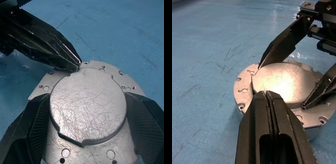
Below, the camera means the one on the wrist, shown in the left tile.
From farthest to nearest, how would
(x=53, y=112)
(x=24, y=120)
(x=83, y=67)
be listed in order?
(x=83, y=67) > (x=53, y=112) > (x=24, y=120)

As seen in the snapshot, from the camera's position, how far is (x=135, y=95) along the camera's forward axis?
0.306 feet

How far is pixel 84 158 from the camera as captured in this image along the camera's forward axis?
0.248 feet

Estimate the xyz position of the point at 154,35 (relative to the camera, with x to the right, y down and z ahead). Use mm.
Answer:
(126, -81, 244)

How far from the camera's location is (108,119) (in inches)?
3.43

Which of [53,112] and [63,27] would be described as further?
[63,27]

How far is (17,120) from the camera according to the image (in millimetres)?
66

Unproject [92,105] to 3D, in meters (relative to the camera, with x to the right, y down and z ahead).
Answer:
(0.007, 0.016, 0.093)

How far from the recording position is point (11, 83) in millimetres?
172

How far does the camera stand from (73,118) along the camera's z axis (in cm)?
8.6

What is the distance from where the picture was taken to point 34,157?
2.55 inches

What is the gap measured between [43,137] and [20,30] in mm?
82

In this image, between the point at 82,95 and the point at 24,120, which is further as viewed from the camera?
the point at 82,95

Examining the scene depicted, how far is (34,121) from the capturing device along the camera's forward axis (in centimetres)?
6.7

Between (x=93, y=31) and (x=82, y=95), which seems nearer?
(x=82, y=95)

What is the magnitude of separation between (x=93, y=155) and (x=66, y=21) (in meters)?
0.252

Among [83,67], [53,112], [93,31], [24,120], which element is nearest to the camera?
[24,120]

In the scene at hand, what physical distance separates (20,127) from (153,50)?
0.734 feet

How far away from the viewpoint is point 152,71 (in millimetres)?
192

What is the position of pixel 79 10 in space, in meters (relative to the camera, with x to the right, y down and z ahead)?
(-0.005, -0.157, 0.293)

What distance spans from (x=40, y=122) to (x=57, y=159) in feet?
0.075

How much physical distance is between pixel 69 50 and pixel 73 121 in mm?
54

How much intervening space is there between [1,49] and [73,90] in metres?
0.087
